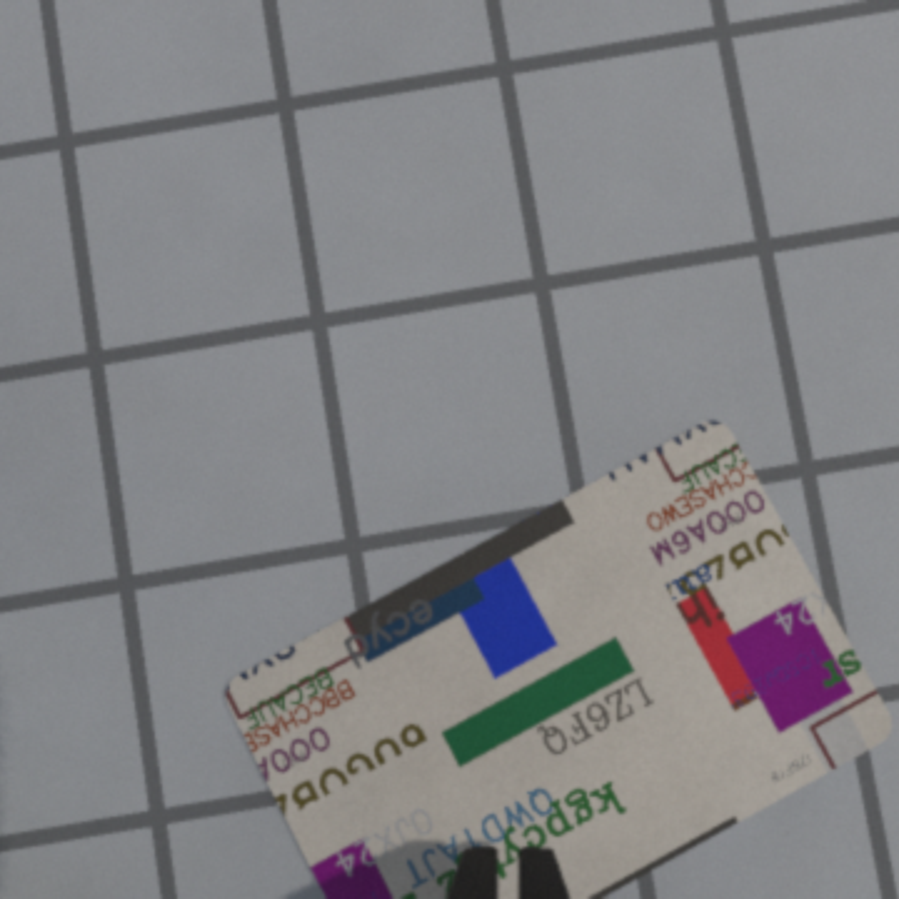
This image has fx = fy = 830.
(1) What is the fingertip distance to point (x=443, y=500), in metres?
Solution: 0.051 m
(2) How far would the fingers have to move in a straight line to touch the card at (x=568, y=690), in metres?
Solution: 0.025 m
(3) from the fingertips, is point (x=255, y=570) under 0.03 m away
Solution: No
